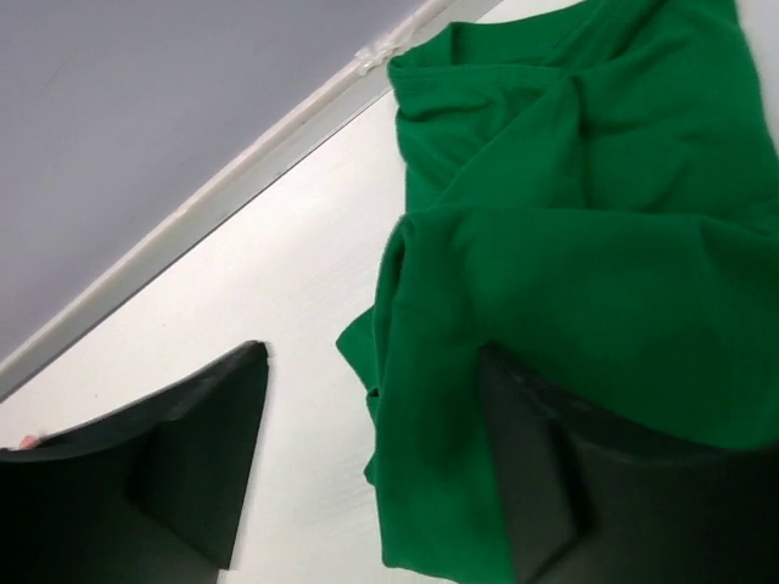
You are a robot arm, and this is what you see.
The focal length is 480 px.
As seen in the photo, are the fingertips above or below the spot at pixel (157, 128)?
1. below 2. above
1. below
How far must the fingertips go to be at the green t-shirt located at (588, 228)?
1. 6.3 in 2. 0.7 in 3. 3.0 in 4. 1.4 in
3. 3.0 in
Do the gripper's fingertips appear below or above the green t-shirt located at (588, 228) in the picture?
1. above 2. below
2. below
